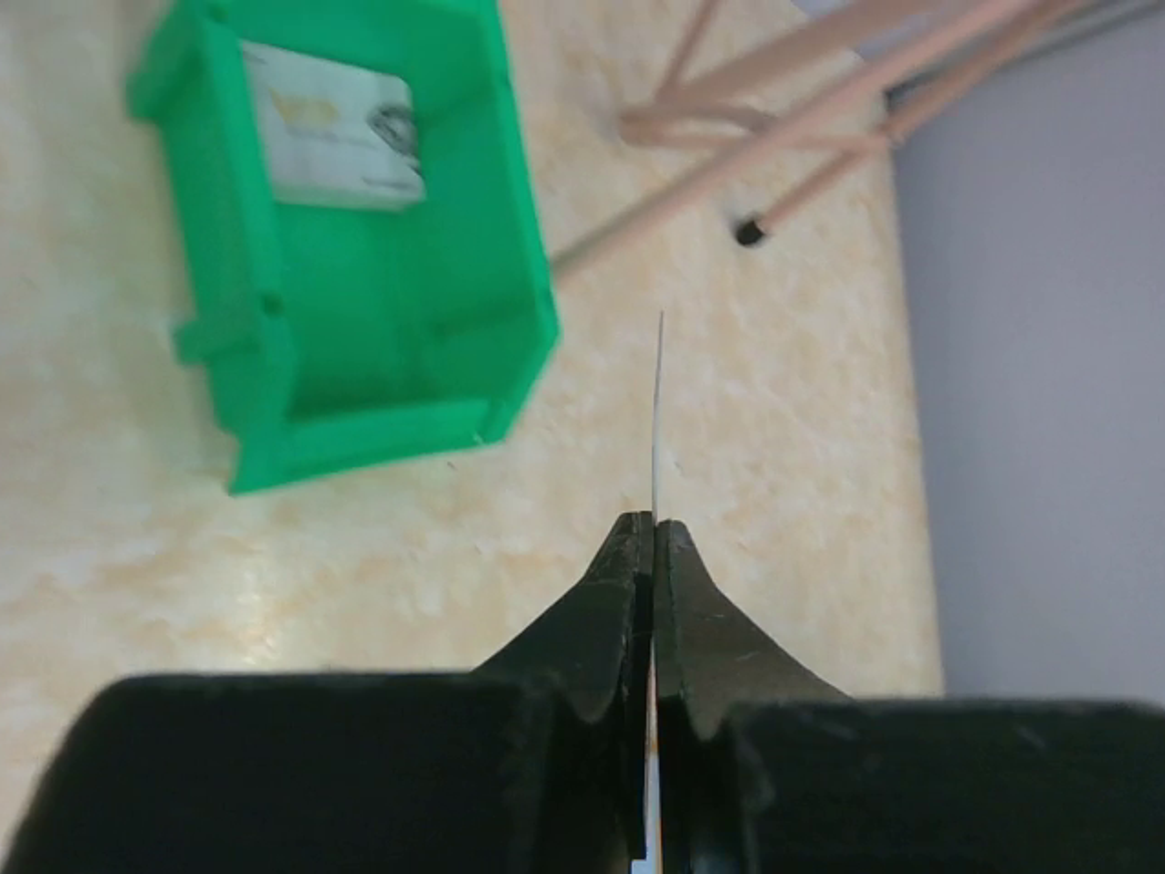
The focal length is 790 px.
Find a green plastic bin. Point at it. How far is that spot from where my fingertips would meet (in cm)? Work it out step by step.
Where the fingertips would meet: pixel (650, 541), depth ≈ 14.9 cm
Green plastic bin: pixel (371, 332), depth ≈ 34.7 cm
Ahead = object depth − fingertip depth = 34.7 − 14.9 = 19.8 cm
Right of the fingertips ≈ -12.3 cm
Down from the fingertips ≈ -6.6 cm
Distance = √(ahead² + right² + down²) = √(19.8² + (-12.3)² + (-6.6)²) = 24.2 cm
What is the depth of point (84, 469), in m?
0.26
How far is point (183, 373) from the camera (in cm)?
28.9
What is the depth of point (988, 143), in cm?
78.3
